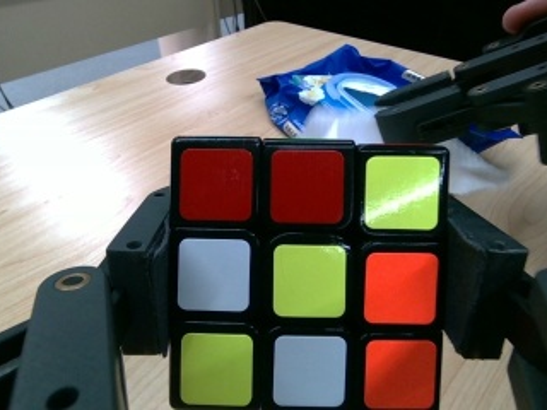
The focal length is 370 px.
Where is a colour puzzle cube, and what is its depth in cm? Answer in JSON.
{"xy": [310, 217], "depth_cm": 8.1}
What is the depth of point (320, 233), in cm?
8.1
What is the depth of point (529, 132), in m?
0.17
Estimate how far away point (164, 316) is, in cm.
8.1
